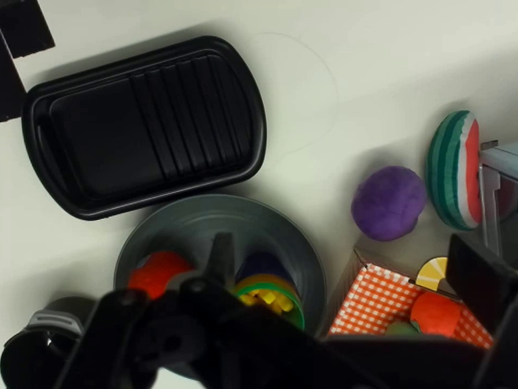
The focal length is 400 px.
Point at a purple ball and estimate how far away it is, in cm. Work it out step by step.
Position in the image: (388, 203)
Edge pixels: (370, 239), (405, 167)
Apparent size = √((405 - 370)² + (239 - 167)²) = 80 px
Actual size ≈ 8.4 cm
Depth = focal length × actual size / apparent size = 400 × 8.4 / 80 = 42.0 cm
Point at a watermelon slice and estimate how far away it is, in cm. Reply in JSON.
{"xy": [453, 170], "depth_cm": 40.8}
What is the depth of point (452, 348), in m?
0.09
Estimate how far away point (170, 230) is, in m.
0.47
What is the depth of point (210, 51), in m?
0.40
